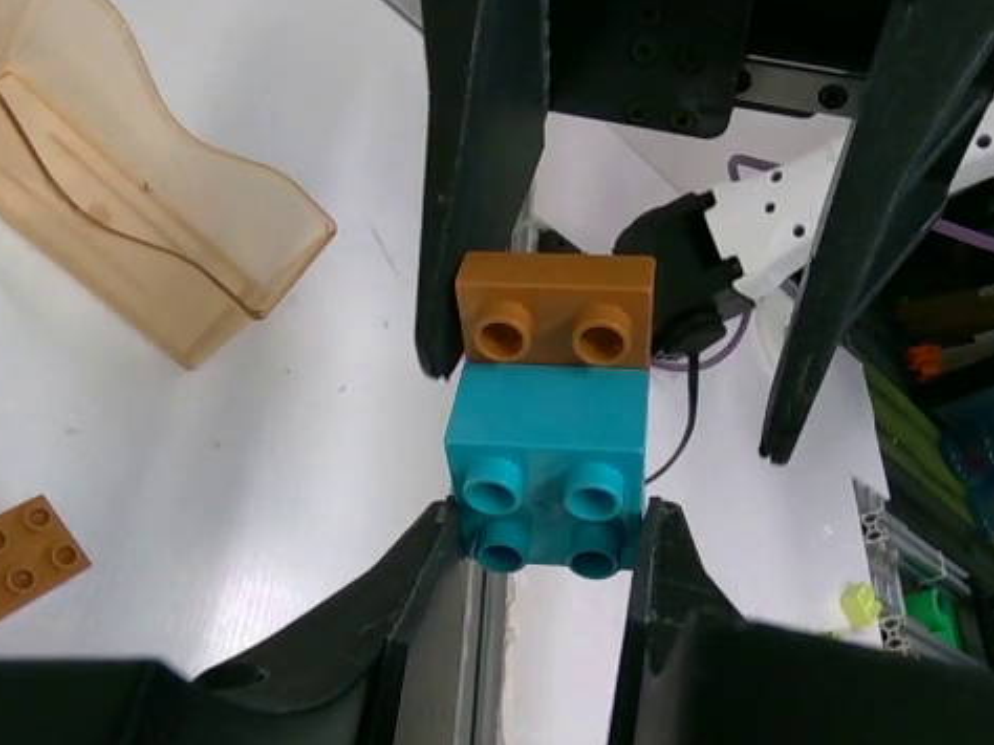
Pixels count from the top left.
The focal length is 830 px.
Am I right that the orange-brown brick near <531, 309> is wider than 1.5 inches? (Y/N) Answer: N
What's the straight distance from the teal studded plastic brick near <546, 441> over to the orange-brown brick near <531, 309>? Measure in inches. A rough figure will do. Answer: 1
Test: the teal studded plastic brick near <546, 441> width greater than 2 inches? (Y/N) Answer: N
